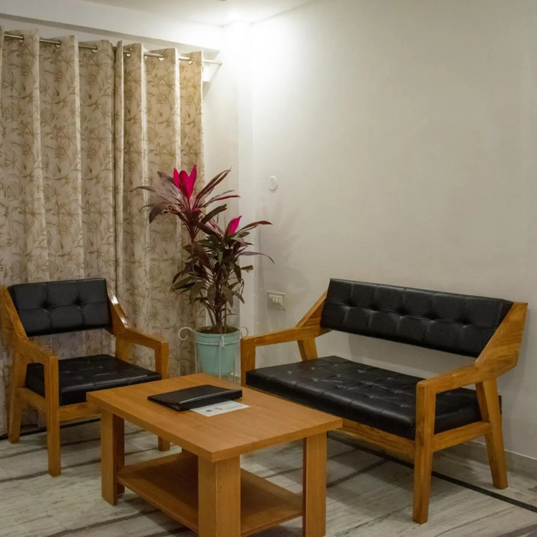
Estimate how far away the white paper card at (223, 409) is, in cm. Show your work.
Endpoints: (191, 409), (248, 406)
Physical size: about 24.0 cm
Size in the image = sqrt((248 - 191)^2 + (409 - 406)^2) = 57 px
Focal length: about 670 px
Distance = focal length * physical size / size in the image = 670 * 24.0 / 57 = 282.1 cm
